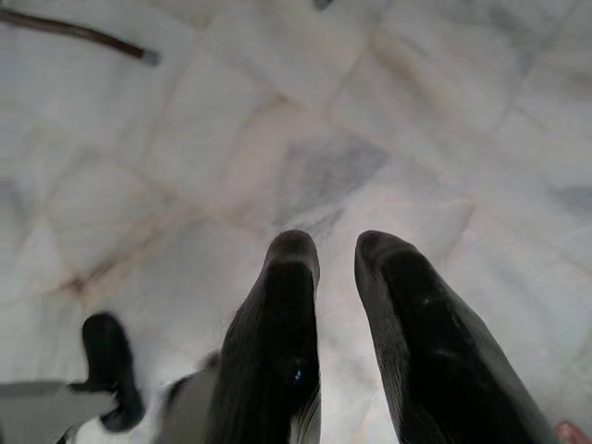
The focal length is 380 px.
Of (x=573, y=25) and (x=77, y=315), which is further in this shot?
(x=573, y=25)

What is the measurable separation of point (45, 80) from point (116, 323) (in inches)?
20.45

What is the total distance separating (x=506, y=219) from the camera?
676 millimetres

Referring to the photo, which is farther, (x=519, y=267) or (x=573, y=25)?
(x=573, y=25)

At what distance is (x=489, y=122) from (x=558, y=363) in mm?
450

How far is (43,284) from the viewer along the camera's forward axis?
65.4 cm

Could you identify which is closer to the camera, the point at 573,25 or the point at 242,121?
the point at 242,121

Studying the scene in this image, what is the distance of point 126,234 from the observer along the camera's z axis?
663 mm

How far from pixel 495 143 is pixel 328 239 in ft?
1.205

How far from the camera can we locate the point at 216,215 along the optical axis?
672 mm

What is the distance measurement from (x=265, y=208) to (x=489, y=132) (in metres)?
0.450

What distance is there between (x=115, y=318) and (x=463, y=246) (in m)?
0.630

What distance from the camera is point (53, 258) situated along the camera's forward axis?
0.658m

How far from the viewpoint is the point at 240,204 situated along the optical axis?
2.218 ft

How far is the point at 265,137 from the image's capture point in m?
0.690

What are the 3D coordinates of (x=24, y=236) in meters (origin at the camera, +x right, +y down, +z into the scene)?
(-0.489, 0.028, 0.663)

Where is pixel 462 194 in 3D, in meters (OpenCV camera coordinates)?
(0.302, -0.047, 0.680)

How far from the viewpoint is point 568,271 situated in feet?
2.184

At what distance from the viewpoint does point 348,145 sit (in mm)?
690

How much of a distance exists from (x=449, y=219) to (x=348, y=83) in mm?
315

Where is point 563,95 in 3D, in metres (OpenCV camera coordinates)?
(0.559, -0.263, 0.780)
